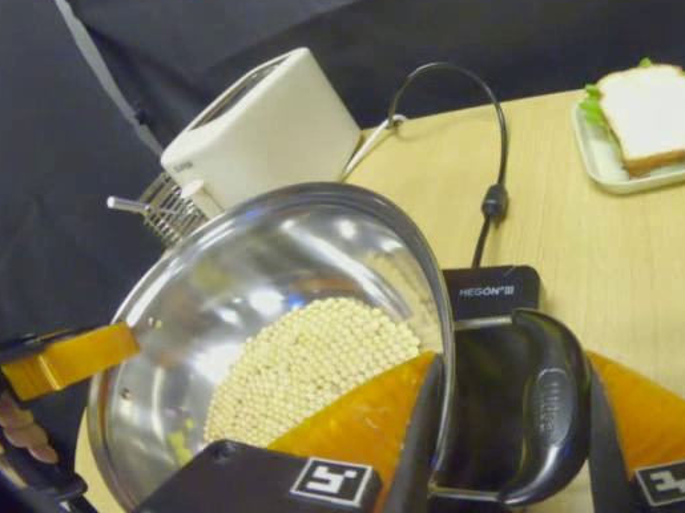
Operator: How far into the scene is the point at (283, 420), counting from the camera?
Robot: Close to 22.9 centimeters.
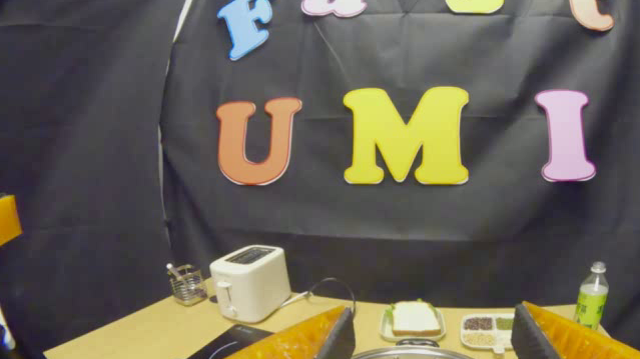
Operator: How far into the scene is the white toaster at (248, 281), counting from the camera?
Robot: Close to 70.5 centimeters.
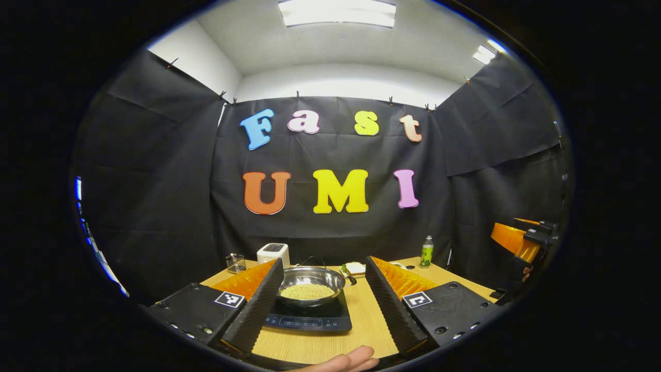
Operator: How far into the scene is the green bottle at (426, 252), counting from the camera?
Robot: Close to 64.4 centimeters.
